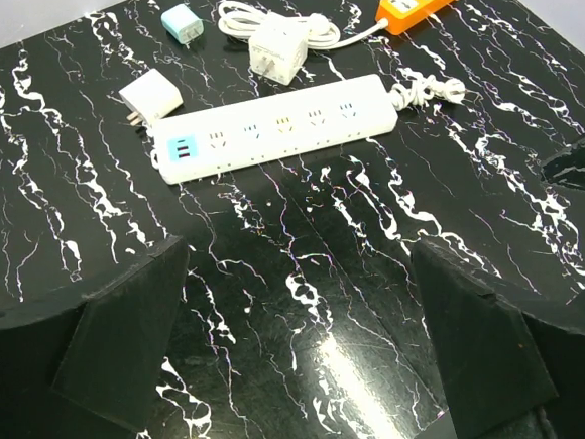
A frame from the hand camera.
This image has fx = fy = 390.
Query: Relative to the long white plastic power strip at (x=278, y=126), which way is the flat white plug adapter at (x=152, y=94) in the photo: right or left?
Result: Left
Query: The flat white plug adapter at (x=152, y=94) needs to end up where the white cube plug at (x=276, y=47) is; how far left/right, up/down and forward/back should it go by the camera's axes? Measure in metres.
Result: Right by 0.156 meters, up by 0.061 meters, forward by 0.007 meters
Query: To get to the white cube plug at (x=276, y=47), does the long white plastic power strip at (x=278, y=126) need to travel up or down in the frame?
Result: Up
